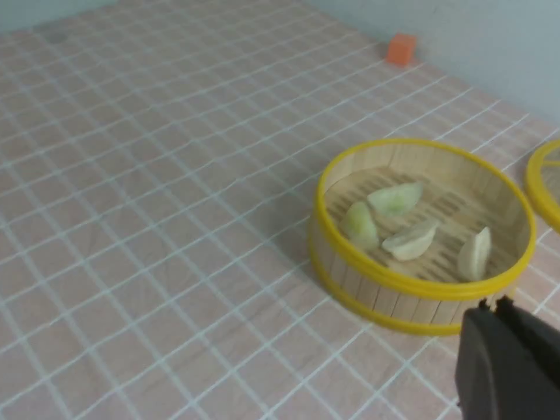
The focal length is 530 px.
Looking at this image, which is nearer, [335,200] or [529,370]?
[529,370]

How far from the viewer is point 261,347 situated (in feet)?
1.545

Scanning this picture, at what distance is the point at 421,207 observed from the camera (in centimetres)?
58.5

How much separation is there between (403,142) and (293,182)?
138 mm

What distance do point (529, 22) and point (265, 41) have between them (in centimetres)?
41.0

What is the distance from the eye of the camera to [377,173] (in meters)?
0.619

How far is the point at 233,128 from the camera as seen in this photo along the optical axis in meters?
0.720

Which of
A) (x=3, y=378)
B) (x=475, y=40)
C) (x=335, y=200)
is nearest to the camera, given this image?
(x=3, y=378)

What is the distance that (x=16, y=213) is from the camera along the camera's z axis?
57.8cm

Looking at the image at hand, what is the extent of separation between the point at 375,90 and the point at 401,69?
88 mm

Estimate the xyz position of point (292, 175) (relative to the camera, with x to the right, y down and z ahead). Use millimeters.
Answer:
(16, -42, 654)

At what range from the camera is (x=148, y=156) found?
2.182 ft

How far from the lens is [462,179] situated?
1.989 ft

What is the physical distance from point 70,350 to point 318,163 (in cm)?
36.5

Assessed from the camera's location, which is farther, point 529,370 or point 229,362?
point 229,362

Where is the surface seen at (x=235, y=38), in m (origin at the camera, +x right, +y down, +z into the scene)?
(-0.077, -0.295, 0.917)

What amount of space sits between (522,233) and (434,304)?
13.7 cm

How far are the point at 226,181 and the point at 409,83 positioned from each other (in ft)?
1.225

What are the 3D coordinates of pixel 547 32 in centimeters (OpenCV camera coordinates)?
(36.6, -24.2, 73.0)

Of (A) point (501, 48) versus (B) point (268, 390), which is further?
(A) point (501, 48)

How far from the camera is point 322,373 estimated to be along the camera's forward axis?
455 millimetres

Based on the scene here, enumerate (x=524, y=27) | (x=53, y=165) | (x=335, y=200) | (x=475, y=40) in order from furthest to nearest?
1. (x=475, y=40)
2. (x=524, y=27)
3. (x=53, y=165)
4. (x=335, y=200)

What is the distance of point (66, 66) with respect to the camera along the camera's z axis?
81.2 centimetres
